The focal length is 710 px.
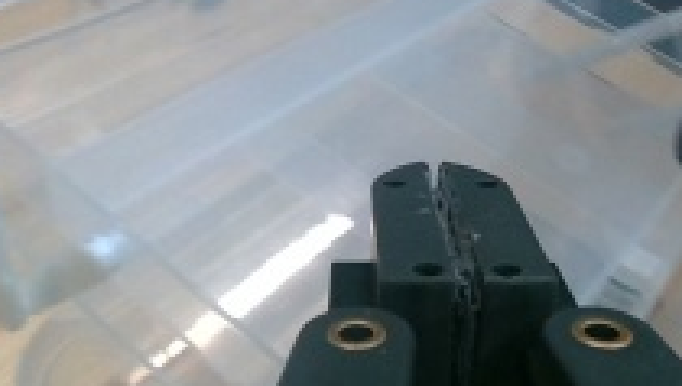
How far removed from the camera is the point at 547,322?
77 millimetres

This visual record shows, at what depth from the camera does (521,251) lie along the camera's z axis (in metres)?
0.089

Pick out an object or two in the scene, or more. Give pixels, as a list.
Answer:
- box wall (183, 173)

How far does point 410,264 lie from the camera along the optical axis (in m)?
0.087

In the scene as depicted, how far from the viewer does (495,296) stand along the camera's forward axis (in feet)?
0.268

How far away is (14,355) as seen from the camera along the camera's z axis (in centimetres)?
33.6

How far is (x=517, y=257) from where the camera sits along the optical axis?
0.285 ft

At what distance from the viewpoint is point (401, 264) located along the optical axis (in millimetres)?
87

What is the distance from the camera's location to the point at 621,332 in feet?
0.244
